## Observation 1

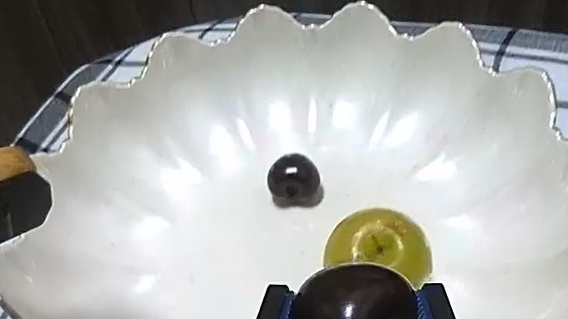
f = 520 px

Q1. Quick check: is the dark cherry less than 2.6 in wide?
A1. yes

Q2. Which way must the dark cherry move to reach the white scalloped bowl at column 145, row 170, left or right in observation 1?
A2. left

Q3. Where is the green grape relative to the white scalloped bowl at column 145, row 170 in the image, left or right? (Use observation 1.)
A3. right

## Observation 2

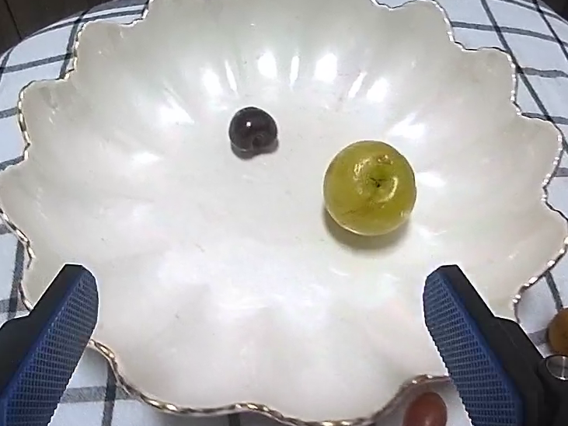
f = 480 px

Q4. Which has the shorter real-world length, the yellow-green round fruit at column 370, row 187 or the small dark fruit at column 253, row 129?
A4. the small dark fruit

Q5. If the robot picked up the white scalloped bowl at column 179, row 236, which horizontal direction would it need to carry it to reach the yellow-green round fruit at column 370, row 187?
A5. right

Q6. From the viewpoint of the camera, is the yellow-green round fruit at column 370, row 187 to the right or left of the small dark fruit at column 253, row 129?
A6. right

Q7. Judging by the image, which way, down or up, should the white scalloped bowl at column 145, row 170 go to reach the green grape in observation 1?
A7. down

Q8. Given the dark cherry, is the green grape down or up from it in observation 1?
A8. down

